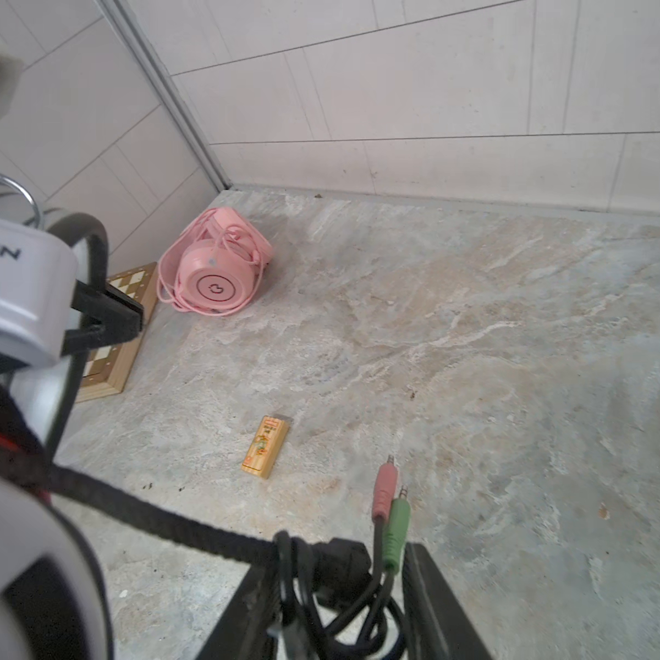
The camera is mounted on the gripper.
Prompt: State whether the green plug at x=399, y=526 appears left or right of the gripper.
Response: Right

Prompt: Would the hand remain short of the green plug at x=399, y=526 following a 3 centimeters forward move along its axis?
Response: No

